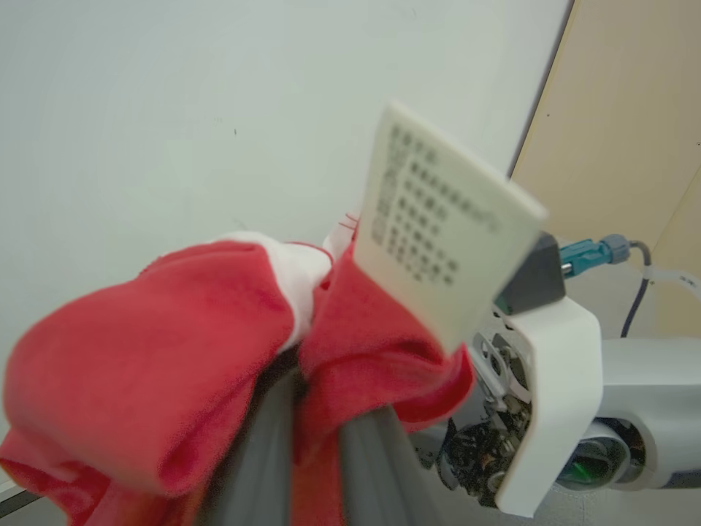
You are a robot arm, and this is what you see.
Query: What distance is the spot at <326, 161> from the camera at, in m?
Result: It's roughly 0.710m from the lens.
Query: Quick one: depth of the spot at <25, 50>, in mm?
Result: Close to 337mm.
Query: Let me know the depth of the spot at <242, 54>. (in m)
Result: I'd say 0.536m.
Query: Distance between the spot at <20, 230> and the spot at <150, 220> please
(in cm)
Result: Around 16.7cm, point to point.
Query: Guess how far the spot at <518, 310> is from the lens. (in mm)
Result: 157mm, roughly.
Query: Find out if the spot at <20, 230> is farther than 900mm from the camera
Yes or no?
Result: No
